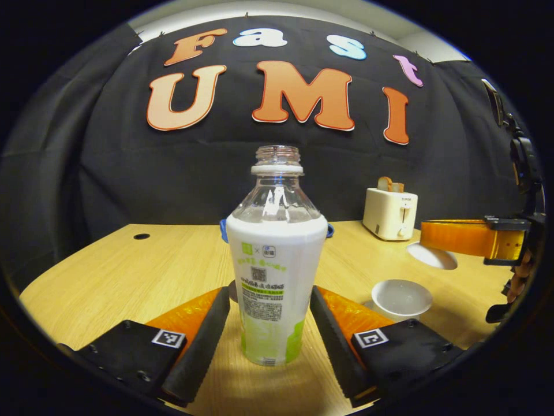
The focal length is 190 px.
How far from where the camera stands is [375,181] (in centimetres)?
65.1

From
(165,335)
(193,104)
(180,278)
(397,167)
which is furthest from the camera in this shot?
(397,167)

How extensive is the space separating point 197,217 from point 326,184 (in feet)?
1.50

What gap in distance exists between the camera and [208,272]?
0.30 meters

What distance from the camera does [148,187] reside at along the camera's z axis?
19.82 inches

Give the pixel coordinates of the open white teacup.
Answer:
(401, 297)

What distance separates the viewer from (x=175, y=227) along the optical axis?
533mm

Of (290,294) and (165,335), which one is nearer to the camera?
(165,335)

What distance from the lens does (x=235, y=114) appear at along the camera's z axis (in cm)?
48.7

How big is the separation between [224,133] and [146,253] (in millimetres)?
435

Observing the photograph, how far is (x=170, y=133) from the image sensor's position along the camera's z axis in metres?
0.47

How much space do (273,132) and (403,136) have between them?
0.56 m

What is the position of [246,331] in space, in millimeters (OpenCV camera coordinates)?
(-23, 114, 116)

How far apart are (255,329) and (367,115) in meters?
0.75

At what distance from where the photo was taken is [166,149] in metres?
0.48

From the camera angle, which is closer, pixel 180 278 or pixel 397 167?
pixel 180 278

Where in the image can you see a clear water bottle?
(274,260)

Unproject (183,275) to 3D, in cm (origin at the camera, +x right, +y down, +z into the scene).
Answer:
(-16.7, 13.7, 28.0)

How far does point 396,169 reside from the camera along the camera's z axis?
2.149ft
